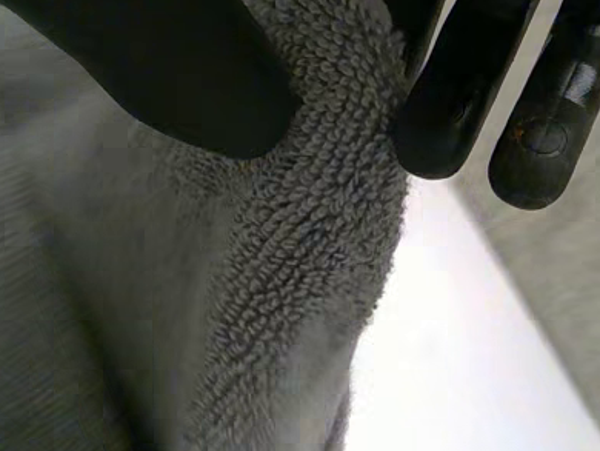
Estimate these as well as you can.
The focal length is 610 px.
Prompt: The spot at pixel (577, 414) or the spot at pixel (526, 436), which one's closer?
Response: the spot at pixel (526, 436)

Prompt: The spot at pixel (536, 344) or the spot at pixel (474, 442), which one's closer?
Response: the spot at pixel (474, 442)

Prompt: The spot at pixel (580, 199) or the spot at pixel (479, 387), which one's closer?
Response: the spot at pixel (479, 387)

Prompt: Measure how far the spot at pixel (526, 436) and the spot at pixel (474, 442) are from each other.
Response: about 9.0 centimetres

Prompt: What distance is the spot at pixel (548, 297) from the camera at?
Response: about 64.9 centimetres

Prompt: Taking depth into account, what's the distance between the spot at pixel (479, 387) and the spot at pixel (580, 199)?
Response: about 27.3 centimetres

